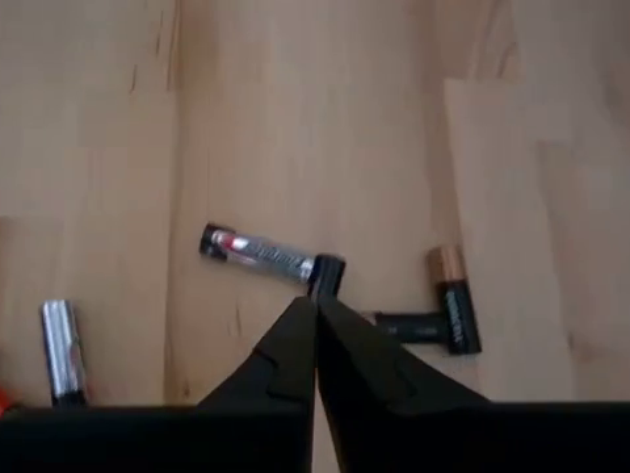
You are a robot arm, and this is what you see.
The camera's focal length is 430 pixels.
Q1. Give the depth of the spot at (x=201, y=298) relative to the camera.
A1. 18.3 cm

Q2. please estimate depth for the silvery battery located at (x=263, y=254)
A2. 18.2 cm

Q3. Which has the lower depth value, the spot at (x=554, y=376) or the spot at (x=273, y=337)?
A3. the spot at (x=273, y=337)

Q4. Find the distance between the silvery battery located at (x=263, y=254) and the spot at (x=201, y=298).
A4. 3.4 cm

